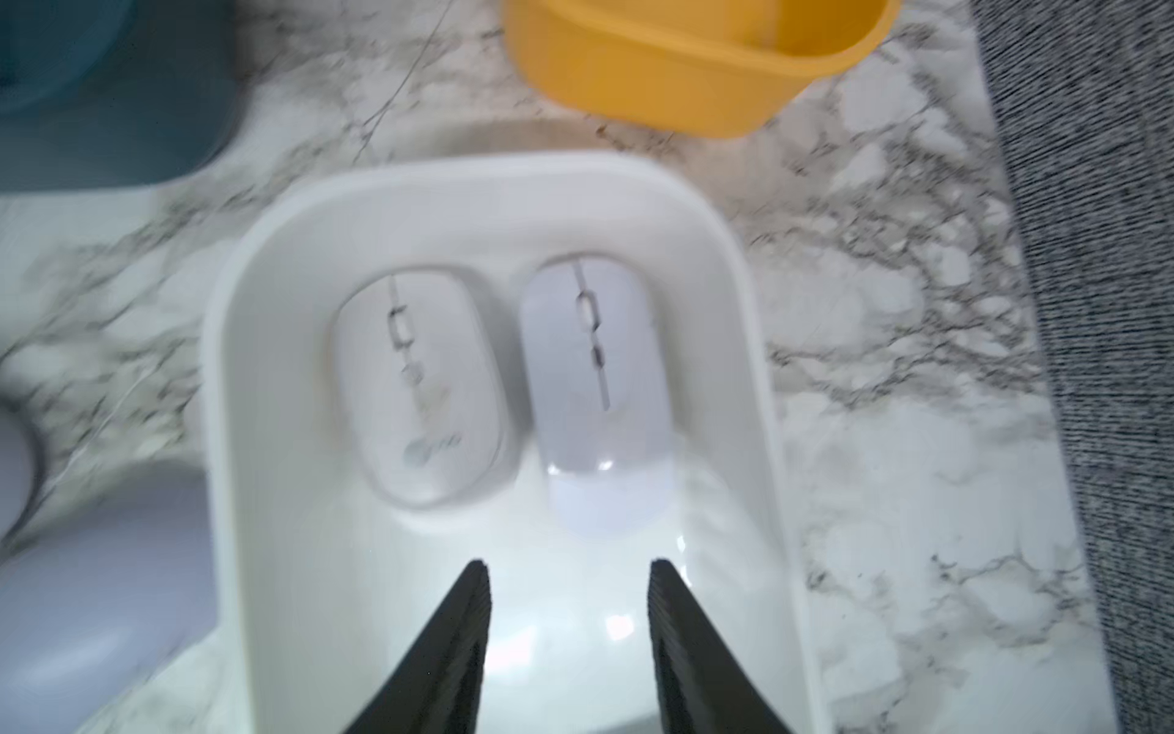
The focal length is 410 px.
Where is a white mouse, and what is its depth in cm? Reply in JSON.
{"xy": [589, 325], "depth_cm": 16.9}
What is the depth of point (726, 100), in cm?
16.4
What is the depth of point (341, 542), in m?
0.16
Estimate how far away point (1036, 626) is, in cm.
21.4
